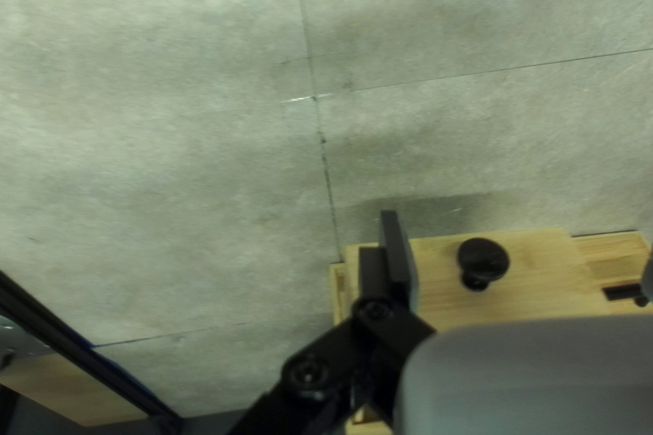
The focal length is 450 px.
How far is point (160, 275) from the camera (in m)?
0.444
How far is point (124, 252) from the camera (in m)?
0.411
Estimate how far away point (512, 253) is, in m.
0.300
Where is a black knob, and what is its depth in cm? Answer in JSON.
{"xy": [482, 256], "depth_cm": 26.7}
